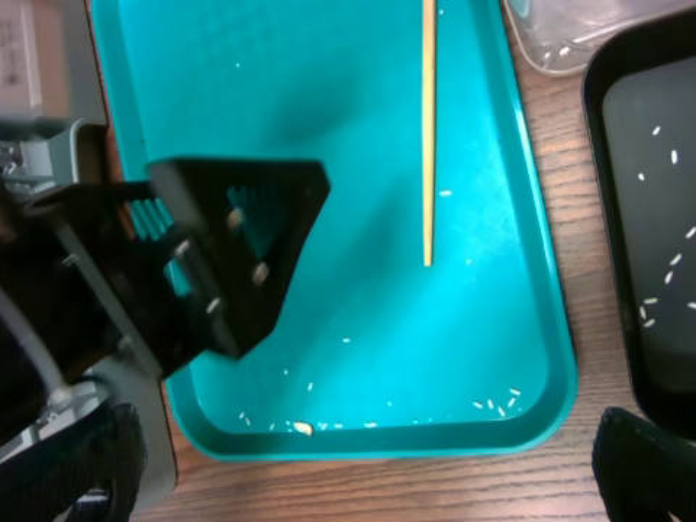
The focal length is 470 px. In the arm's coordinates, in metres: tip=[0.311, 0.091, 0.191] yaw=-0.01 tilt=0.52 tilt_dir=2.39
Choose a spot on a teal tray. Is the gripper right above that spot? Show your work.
Teal tray: pixel (253, 79)
Going straight down, the gripper lands at: (500, 293)
Error right in the image ~ -0.174 m
Error up in the image ~ 0.141 m
Image right, in the arm's axes = (cos(yaw), sin(yaw)) = (cos(-0.01), sin(-0.01)) = (1.000, -0.010)
Image up, in the arm's axes = (-sin(yaw), cos(yaw)) = (0.010, 1.000)
Move = error right * image right + error up * image up = -0.174 * (1.000, -0.010) + 0.141 * (0.010, 1.000) = (-0.173, 0.143) m
Target = tip + move = (0.311, 0.091) + (-0.173, 0.143) = (0.138, 0.234) m
Length of the move = sqrt((-0.173)**2 + 0.143**2) = 0.224 m
Lined up (within 0.02 m)? 0.224 >= 0.02, so no
